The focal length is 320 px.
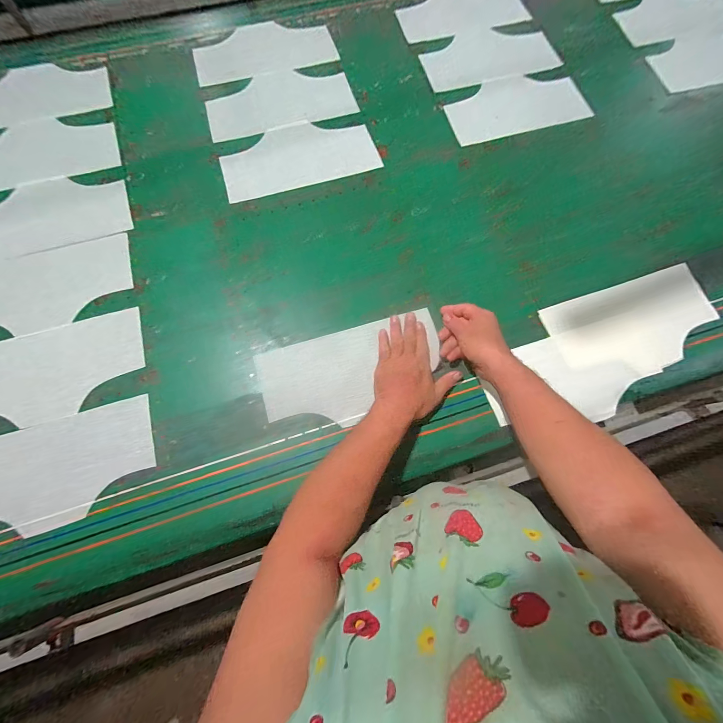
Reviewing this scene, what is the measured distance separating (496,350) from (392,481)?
0.26 meters

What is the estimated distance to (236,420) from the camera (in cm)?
55.2

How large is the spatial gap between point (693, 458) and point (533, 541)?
5.557 feet

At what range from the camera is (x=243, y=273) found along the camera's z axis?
646 millimetres

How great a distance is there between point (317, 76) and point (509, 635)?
105.1 centimetres

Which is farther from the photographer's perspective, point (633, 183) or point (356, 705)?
point (633, 183)

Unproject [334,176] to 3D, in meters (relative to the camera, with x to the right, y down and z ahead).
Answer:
(-0.059, -0.397, 0.696)

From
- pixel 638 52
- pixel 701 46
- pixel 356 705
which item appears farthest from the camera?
pixel 701 46

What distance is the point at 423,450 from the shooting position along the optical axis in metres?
0.55

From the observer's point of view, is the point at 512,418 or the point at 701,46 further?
the point at 701,46

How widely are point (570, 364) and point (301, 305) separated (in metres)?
0.51

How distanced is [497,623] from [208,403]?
1.643 feet

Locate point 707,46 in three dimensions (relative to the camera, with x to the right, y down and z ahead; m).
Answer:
(0.950, -0.865, 0.890)

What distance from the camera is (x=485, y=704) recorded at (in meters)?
0.19

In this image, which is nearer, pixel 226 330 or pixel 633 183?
pixel 226 330

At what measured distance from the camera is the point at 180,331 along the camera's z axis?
1.978 feet

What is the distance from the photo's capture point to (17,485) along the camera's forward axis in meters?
0.56

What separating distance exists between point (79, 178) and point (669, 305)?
1.23 meters

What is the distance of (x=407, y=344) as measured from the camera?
1.900ft

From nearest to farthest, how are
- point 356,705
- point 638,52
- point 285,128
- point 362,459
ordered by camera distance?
point 356,705
point 362,459
point 285,128
point 638,52

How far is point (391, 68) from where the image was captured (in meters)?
0.79

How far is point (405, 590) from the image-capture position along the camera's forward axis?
0.929 feet

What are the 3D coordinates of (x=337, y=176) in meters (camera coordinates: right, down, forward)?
(-0.051, -0.397, 0.697)
